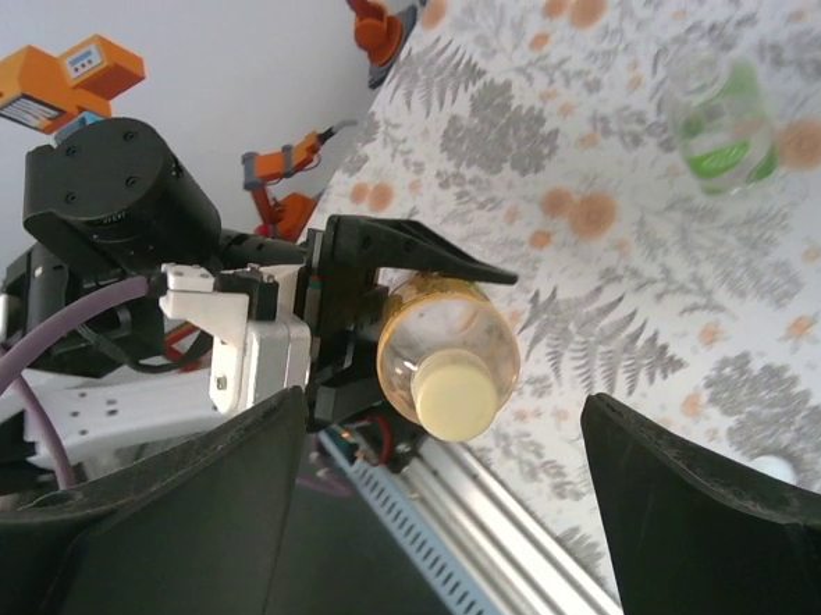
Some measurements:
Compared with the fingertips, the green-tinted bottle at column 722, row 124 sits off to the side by 0.176 m right.
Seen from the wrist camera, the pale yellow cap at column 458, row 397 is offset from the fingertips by 0.005 m right.
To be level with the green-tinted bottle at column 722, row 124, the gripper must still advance 0.244 m.
